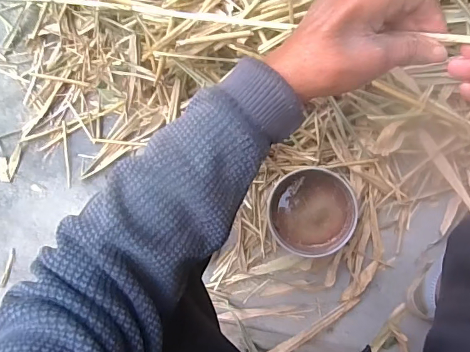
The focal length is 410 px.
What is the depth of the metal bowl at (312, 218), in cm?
76.9
